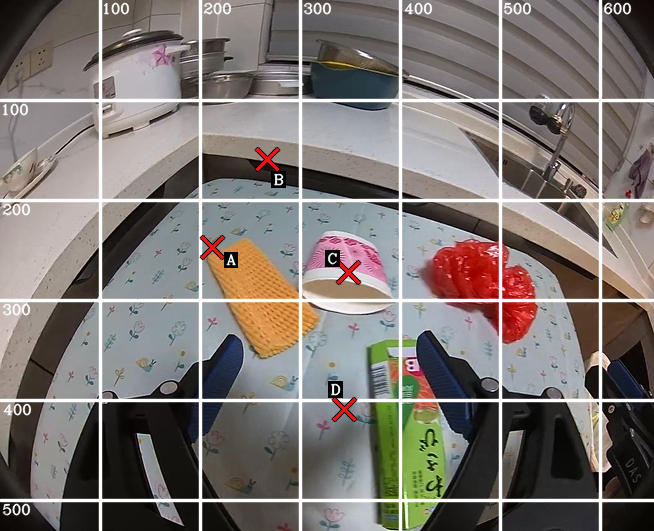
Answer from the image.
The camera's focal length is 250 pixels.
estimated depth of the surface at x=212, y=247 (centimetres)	28.1
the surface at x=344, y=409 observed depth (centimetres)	17.9
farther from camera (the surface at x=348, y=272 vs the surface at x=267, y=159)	surface at x=267, y=159
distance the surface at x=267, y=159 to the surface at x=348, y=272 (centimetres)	25.0
